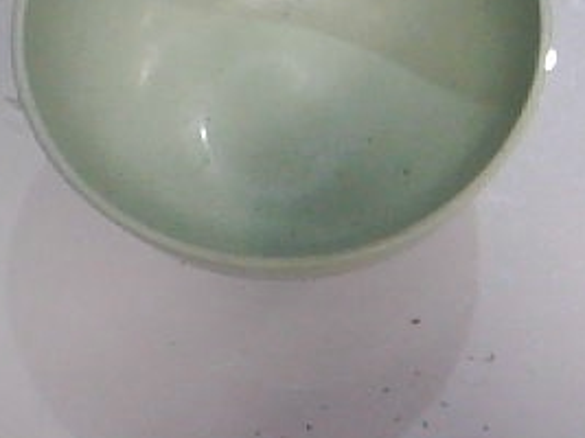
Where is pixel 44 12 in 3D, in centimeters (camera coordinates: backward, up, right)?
(-28.5, 5.2, -6.3)

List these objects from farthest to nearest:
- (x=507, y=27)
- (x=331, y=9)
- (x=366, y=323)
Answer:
(x=331, y=9) → (x=366, y=323) → (x=507, y=27)

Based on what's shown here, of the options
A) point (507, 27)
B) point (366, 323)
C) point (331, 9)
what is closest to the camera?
point (507, 27)

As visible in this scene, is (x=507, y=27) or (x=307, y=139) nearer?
(x=507, y=27)

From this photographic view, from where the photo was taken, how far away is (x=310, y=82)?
1.067ft

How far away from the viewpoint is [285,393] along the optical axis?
299mm

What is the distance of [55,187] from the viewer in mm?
326

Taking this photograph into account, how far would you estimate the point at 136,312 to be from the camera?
1.017 feet

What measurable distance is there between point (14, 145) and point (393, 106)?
114mm

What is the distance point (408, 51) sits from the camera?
0.316 meters

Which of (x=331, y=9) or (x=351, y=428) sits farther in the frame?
(x=331, y=9)

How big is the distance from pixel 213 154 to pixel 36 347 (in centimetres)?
7.5

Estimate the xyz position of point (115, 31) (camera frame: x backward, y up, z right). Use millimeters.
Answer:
(-310, 52, -49)

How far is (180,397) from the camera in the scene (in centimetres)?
30.0

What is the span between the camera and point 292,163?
317mm

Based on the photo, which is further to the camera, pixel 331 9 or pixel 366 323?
pixel 331 9

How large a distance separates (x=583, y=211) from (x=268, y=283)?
0.096m

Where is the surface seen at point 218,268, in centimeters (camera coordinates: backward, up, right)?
(-25.1, -1.1, -1.7)

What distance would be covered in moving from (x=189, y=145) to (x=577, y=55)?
124mm

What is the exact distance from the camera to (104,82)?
30.6 centimetres

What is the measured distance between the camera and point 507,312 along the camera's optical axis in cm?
30.6

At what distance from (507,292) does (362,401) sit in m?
0.053

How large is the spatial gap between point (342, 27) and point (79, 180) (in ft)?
0.360
